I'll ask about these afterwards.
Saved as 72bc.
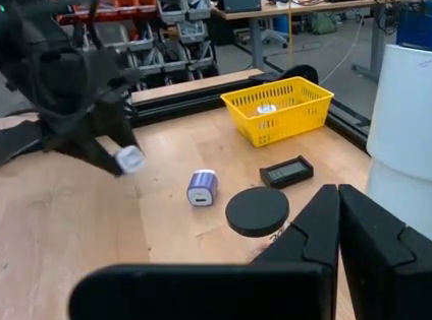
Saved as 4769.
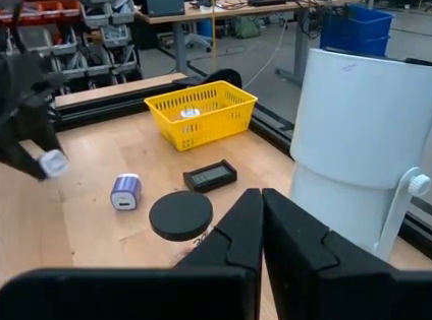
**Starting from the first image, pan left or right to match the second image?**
right

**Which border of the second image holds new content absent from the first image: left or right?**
right

